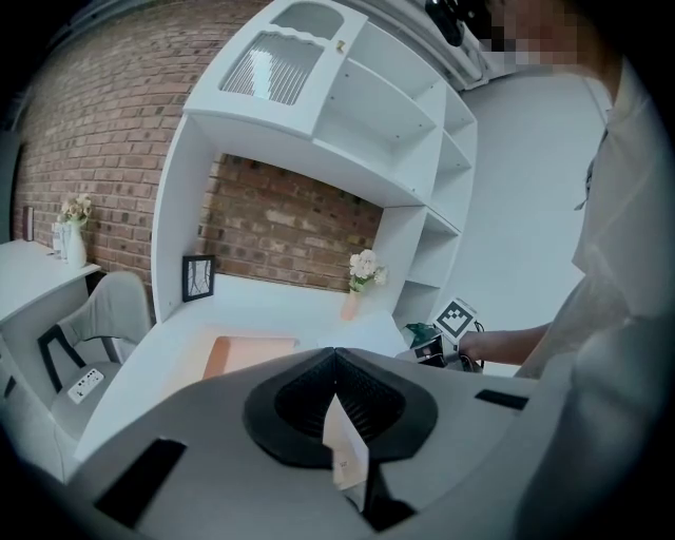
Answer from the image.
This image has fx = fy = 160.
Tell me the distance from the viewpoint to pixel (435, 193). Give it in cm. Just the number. 71
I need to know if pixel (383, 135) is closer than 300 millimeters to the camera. No.
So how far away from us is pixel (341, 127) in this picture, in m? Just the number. 0.51
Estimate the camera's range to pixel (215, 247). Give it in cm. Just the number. 55
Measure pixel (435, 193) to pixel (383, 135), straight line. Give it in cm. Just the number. 39
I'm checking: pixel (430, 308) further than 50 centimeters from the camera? Yes.
